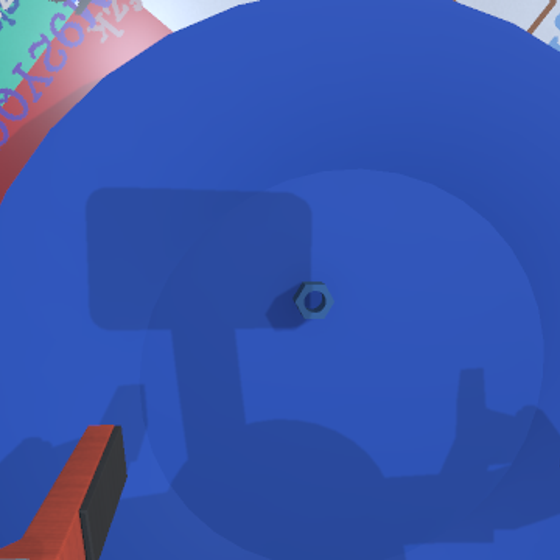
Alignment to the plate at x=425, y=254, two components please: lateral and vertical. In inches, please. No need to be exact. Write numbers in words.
Right one inch and up one inch
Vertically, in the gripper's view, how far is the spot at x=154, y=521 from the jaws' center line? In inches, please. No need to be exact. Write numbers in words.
Down two inches
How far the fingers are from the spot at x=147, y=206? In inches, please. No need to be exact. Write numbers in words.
Three inches
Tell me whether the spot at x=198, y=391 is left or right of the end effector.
Left
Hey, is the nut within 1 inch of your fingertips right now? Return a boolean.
False
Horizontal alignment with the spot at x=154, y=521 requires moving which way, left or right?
Left
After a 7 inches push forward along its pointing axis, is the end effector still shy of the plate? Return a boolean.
False
